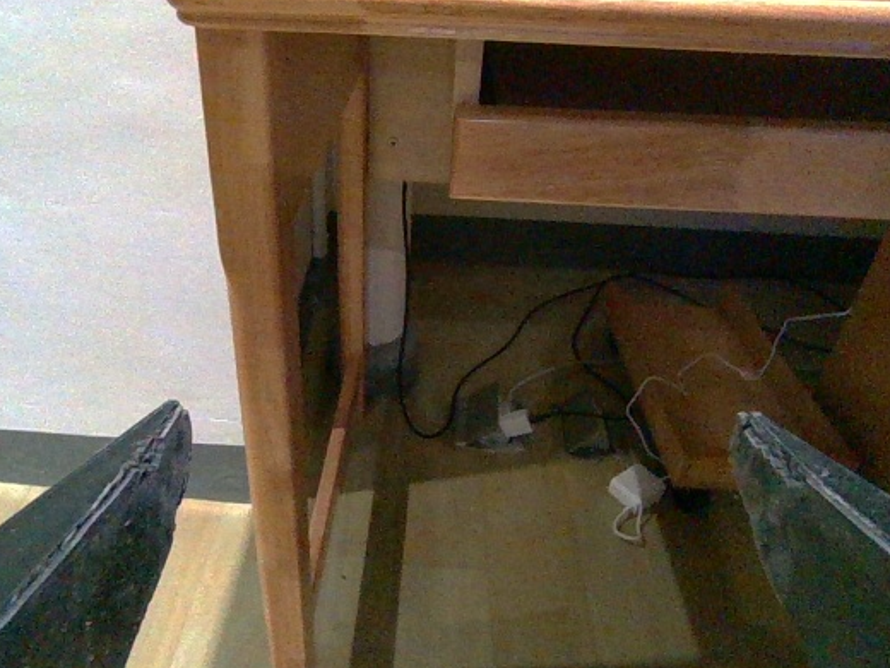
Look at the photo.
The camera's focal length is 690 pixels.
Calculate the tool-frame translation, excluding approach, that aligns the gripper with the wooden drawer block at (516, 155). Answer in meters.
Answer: 0.050 metres right; 0.044 metres down
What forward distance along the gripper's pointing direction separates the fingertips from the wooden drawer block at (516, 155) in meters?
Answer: ~0.254 metres
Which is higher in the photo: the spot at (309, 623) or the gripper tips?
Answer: the gripper tips
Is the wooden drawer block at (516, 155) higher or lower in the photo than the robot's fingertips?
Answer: higher
